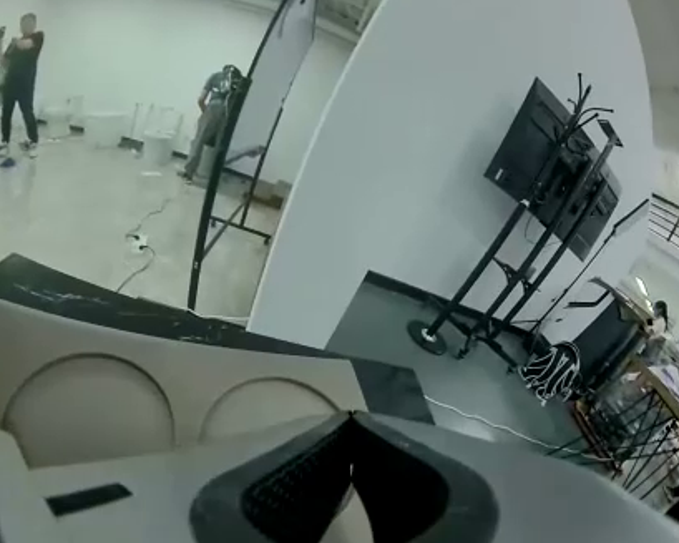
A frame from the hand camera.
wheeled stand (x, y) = (555, 178)
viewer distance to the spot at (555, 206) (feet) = 3.9
